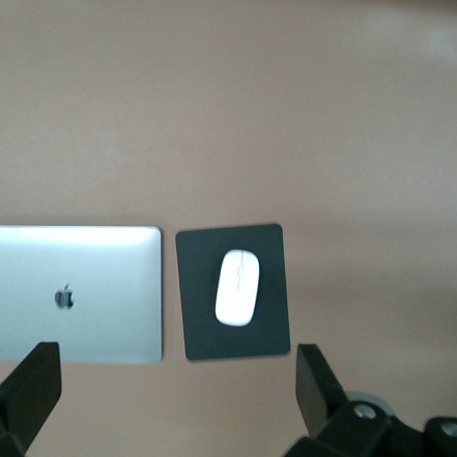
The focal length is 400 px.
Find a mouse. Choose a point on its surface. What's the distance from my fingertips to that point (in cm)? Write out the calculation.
Where the fingertips would meet: pixel (178, 364), depth ≈ 16.4 cm
Mouse: pixel (236, 287), depth ≈ 59.9 cm
Ahead = object depth - fingertip depth = 59.9 - 16.4 = 43.5 cm
Right of the fingertips ≈ 6.0 cm
Down from the fingertips ≈ 4.9 cm
Distance = sqrt(ahead^2 + right^2 + down^2) = sqrt(43.5^2 + 6.0^2 + 4.9^2) = 44.2 cm
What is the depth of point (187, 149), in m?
0.61
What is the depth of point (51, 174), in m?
0.62
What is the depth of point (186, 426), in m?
0.63
